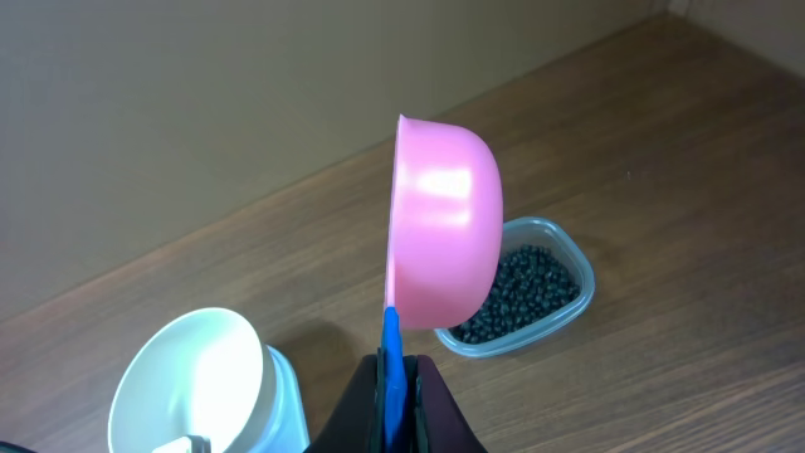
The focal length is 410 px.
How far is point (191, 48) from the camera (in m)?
0.48
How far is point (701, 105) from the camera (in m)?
0.55
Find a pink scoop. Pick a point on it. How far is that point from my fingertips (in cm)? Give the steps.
Where the fingertips would meet: at (397, 375), depth: about 9.5 cm
Pink scoop: at (445, 228), depth: about 10.7 cm
Ahead = object depth - fingertip depth = 10.7 - 9.5 = 1.2 cm
Right of the fingertips: about 1.3 cm
Down from the fingertips: about -3.4 cm
Distance = sqrt(ahead^2 + right^2 + down^2) = sqrt(1.2^2 + 1.3^2 + (-3.4)^2) = 3.8 cm
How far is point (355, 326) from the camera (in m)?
0.50
